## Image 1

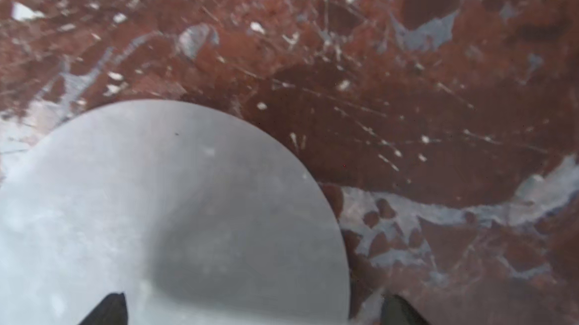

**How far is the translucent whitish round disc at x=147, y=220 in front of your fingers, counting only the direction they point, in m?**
0.020

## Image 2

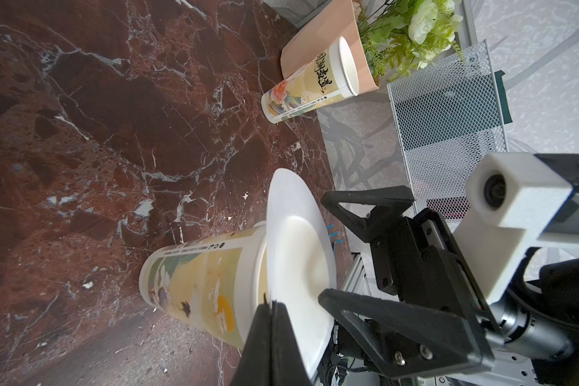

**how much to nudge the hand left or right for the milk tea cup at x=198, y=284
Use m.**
left: 0.049

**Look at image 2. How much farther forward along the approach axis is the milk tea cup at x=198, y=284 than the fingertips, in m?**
0.041

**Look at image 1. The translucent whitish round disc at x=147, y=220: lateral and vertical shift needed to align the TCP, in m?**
left: 0.034, then up: 0.012

